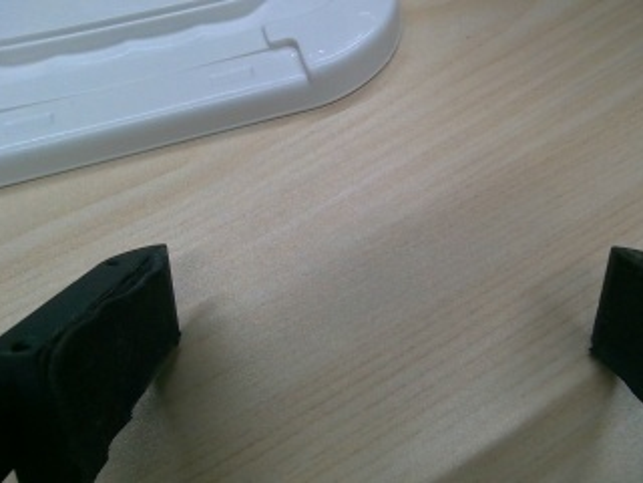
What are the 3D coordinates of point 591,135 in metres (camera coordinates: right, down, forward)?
(0.078, -0.030, 0.121)

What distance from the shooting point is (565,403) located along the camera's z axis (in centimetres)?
9.1

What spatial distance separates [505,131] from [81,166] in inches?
4.72

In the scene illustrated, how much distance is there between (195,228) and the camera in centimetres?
11.4

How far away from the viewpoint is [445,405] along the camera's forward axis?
92 millimetres

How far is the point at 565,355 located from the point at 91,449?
9.4 centimetres

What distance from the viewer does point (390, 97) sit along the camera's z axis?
0.13 meters

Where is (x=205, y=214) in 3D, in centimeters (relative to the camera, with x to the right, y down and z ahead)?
(-3.0, -0.7, 11.6)

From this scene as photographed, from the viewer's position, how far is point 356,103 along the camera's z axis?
130mm

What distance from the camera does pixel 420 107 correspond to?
128 mm

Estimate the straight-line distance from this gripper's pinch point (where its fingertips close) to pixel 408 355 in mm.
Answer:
24

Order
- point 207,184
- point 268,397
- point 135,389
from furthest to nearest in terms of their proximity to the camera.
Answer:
1. point 207,184
2. point 268,397
3. point 135,389

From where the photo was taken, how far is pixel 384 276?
106 millimetres

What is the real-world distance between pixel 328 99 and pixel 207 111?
0.03 m

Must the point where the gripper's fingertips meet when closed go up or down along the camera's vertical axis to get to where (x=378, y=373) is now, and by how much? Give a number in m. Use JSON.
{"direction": "down", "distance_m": 0.022}

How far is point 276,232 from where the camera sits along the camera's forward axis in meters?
0.11

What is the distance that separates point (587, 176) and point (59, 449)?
130 mm

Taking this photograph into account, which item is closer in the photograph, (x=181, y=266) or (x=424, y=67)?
(x=181, y=266)

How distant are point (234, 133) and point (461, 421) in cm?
9.5

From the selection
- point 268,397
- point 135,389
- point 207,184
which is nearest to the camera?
point 135,389

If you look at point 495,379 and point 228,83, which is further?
point 228,83

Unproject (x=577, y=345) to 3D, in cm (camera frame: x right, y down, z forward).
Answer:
(5.9, 2.4, 9.6)

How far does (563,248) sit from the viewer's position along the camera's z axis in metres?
0.11

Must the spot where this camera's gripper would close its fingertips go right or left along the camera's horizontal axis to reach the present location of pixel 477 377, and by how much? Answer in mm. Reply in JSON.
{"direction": "right", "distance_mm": 19}

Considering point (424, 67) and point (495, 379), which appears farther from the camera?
point (424, 67)

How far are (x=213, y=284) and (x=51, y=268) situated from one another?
0.04m

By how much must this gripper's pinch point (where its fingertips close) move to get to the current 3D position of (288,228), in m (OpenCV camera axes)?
(-0.024, -0.011, 0.000)
